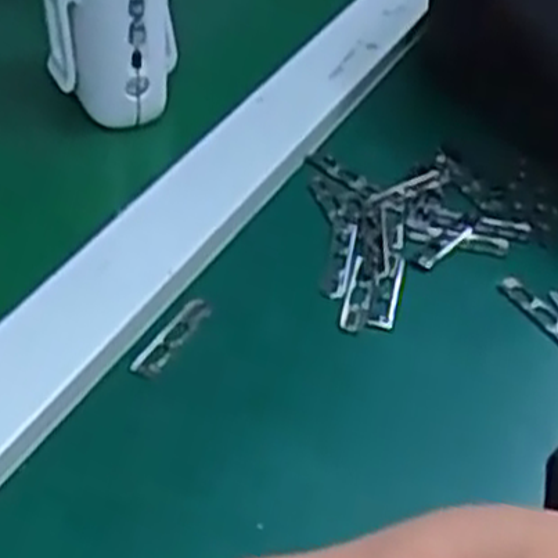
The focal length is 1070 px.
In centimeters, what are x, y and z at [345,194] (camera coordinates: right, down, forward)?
(2.9, -3.7, 46.9)

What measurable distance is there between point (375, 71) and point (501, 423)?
0.710 feet

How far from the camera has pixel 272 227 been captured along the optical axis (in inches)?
17.84

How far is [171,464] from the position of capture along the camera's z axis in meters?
0.356

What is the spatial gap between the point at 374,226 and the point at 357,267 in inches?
1.10

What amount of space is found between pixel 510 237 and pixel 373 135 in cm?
10.1

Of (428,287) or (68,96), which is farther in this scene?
(68,96)

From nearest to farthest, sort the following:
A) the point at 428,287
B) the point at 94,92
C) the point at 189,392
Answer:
the point at 189,392, the point at 428,287, the point at 94,92

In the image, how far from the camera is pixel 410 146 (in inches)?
20.47

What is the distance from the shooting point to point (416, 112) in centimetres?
52.1

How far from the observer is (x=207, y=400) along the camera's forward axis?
0.377 m

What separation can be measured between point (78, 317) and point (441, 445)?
139 mm

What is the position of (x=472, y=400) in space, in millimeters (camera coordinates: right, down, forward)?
(70, 44, 392)

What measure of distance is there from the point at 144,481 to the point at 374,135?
239 mm

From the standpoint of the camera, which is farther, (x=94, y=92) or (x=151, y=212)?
(x=94, y=92)

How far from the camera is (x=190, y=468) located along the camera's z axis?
0.355 metres

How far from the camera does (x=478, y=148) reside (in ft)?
1.643

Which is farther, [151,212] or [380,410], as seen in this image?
[151,212]

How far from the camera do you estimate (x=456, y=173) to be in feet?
1.587

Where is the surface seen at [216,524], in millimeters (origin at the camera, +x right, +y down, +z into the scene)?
(-19, 76, 338)

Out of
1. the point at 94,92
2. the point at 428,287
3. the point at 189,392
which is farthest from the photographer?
the point at 94,92

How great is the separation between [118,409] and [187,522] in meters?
0.054

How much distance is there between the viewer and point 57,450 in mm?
357
